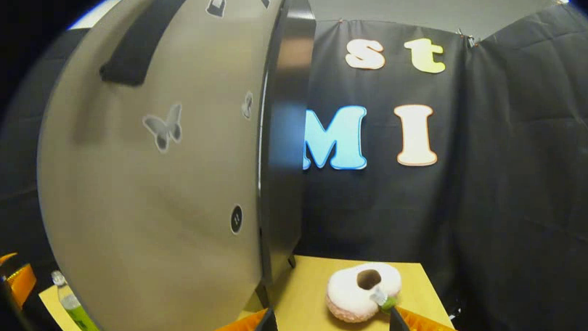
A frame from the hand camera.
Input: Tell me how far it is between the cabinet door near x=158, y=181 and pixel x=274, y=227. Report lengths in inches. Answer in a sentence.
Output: The segment joining the cabinet door near x=158, y=181 and pixel x=274, y=227 has a length of 11.7 in.
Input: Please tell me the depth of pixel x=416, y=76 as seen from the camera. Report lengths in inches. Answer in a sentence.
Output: As far as I can tell, pixel x=416, y=76 is 35.1 in from the camera.
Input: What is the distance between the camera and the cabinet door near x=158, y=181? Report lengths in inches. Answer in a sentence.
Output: The cabinet door near x=158, y=181 appears at a camera distance of 6.7 in.
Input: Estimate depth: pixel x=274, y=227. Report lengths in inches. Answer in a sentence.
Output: The scene depth at pixel x=274, y=227 is 17.0 in.
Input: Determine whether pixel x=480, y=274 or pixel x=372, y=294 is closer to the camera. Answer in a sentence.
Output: Of pixel x=480, y=274 and pixel x=372, y=294, the camera is closer to pixel x=372, y=294.
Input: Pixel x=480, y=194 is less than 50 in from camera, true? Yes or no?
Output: Yes
